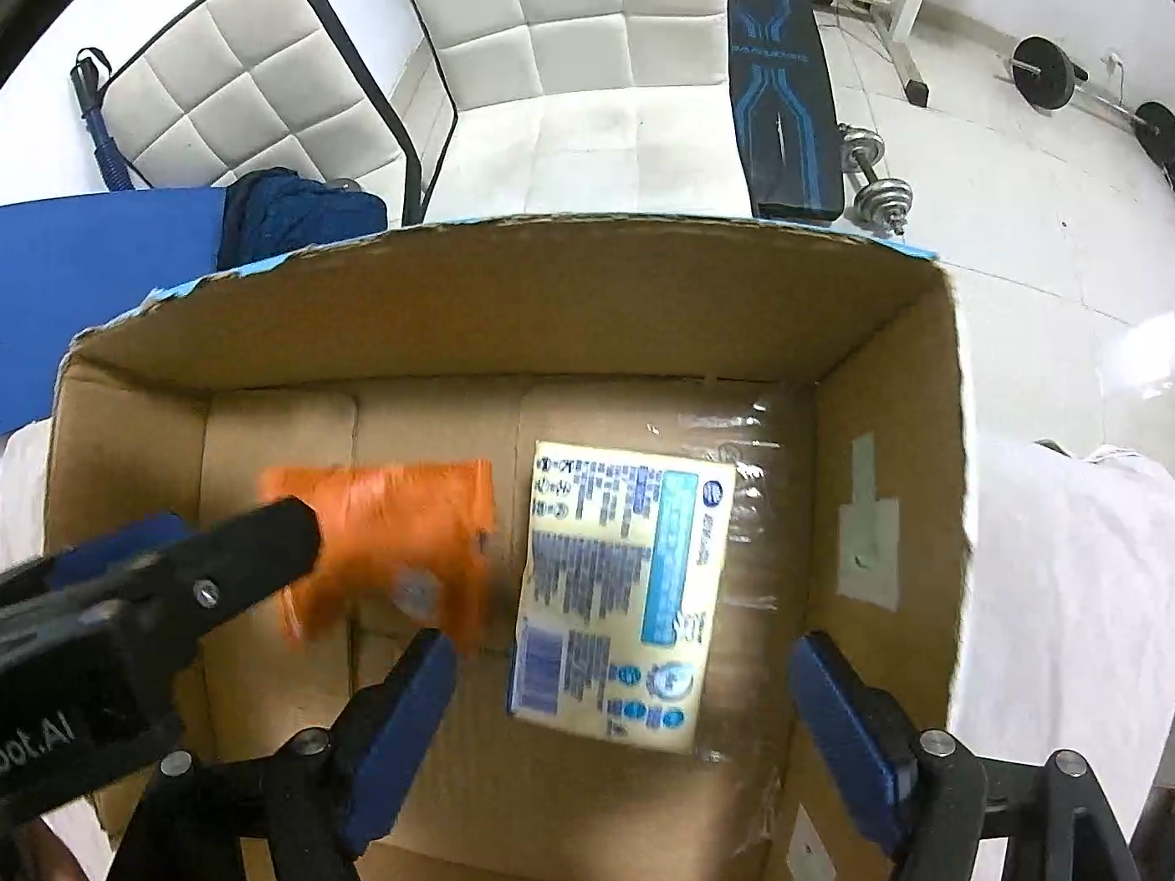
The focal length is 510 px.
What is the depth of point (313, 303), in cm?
14.1
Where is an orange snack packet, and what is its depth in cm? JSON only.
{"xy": [401, 551], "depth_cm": 19.7}
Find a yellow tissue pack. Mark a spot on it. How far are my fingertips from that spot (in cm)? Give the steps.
Where the fingertips would meet: pixel (634, 631), depth ~ 12.9 cm
Yellow tissue pack: pixel (626, 584), depth ~ 16.8 cm
Ahead = object depth - fingertip depth = 16.8 - 12.9 = 3.9 cm
Right of the fingertips ~ -0.2 cm
Down from the fingertips ~ -0.5 cm
Distance = sqrt(ahead**2 + right**2 + down**2) = sqrt(3.9**2 + (-0.2)**2 + (-0.5)**2) = 3.9 cm
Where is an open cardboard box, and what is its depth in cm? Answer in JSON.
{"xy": [894, 450], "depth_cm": 13.6}
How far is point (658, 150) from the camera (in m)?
0.451
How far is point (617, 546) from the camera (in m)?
0.169
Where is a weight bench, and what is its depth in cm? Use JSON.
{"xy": [781, 99], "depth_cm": 71.5}
